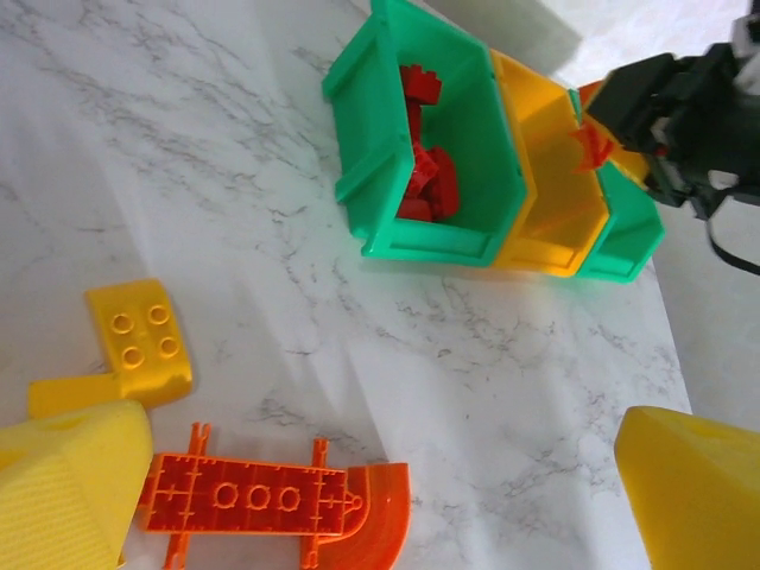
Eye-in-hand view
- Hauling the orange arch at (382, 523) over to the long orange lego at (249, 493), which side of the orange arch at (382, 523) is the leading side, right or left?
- Left
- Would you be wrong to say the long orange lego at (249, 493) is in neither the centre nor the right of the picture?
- No
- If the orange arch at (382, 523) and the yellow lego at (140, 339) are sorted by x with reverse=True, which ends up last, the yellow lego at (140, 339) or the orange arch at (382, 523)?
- The yellow lego
